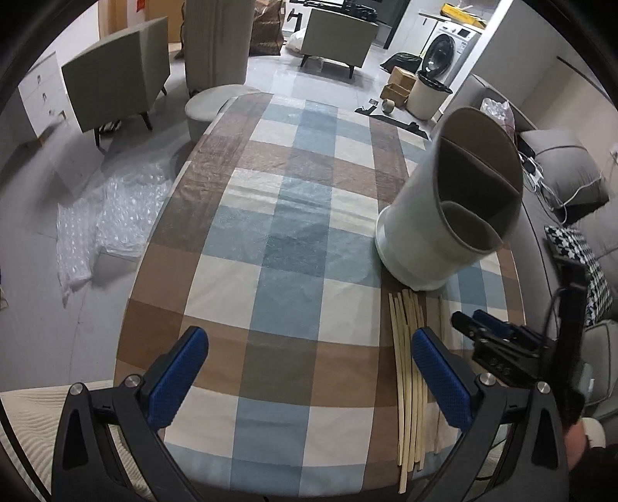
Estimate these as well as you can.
How far off is the checked tablecloth @ (286, 247) from whoever took this picture in inches? Roughly is fine.
10 in

At which pixel can you see the grey utensil holder, and how far away, in inches?
(425, 231), 7 in

What's the distance to the spot at pixel (323, 343) from the camera position in inches? Roughly is fine.
8 in

